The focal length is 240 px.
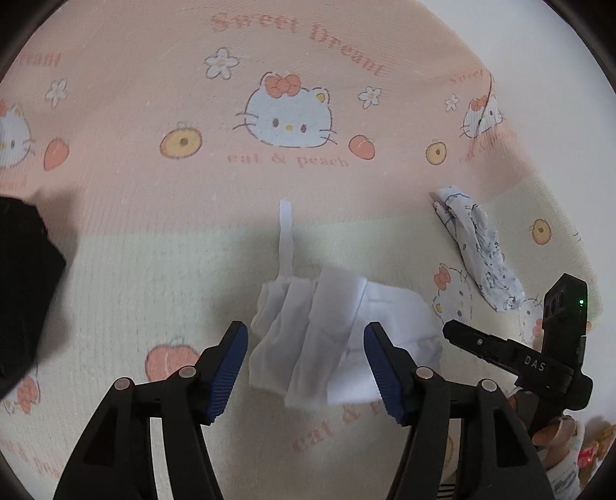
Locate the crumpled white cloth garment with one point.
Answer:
(338,337)

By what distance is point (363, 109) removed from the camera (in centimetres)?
41.0

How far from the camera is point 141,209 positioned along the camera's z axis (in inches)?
8.96

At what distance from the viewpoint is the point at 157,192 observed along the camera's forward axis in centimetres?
24.7

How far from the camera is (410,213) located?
38.4cm

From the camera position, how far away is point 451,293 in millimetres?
310

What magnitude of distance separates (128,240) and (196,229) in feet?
0.268

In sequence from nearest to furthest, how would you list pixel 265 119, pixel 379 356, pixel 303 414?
1. pixel 379 356
2. pixel 303 414
3. pixel 265 119

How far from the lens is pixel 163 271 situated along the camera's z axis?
0.204 m

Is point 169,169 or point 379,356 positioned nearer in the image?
point 379,356

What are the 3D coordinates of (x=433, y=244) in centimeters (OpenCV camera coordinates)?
(21.6, -2.4, 35.8)

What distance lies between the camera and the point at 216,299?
210mm

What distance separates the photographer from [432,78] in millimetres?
368

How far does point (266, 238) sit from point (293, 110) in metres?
0.262

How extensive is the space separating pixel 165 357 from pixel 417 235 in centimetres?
37.9

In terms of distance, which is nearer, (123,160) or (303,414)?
(303,414)

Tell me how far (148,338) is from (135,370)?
0.033 metres

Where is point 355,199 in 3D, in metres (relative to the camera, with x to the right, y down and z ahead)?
(0.076, -0.092, 0.351)
